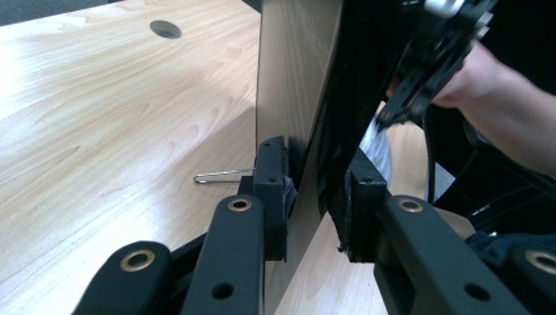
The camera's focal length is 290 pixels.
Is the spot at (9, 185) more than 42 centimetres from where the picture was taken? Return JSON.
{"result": false}
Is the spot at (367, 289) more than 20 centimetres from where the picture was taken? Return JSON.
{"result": true}
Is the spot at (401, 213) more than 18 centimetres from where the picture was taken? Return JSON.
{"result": false}
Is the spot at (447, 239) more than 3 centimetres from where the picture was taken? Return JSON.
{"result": true}
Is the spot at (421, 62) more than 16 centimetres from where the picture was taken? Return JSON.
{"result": true}
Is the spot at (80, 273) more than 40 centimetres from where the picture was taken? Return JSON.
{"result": false}
